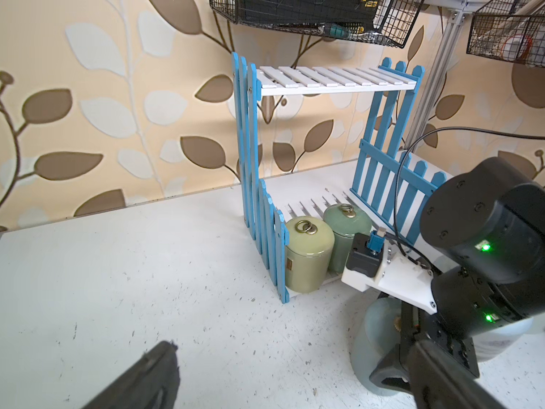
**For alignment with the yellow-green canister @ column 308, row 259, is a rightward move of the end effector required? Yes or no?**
yes

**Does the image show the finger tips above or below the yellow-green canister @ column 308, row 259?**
below

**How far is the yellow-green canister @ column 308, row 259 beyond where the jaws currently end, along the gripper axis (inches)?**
approx. 8.4 in

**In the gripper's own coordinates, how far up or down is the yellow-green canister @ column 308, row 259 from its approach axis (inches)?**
down: 4.5 in

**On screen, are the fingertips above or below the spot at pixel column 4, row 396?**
above

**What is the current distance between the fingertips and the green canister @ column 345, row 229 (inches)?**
approx. 11.5 in

